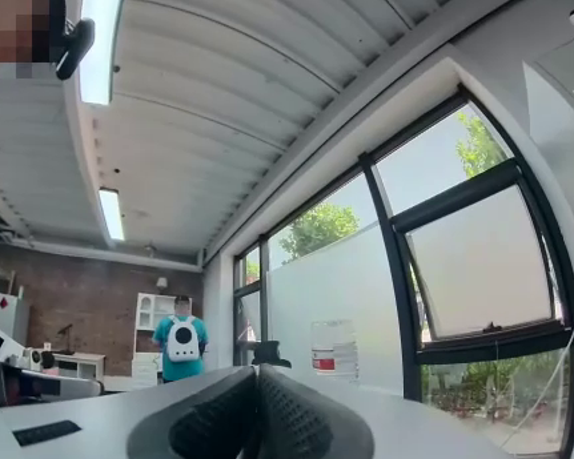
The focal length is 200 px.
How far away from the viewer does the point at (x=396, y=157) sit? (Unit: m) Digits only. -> 1.66
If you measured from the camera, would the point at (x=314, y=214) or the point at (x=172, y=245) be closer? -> point at (x=314, y=214)
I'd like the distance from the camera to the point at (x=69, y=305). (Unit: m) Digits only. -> 2.37
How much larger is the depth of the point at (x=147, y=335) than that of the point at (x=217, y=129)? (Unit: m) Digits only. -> 1.15
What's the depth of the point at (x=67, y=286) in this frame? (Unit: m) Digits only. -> 2.47
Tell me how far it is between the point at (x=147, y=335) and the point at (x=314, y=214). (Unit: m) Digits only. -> 3.80
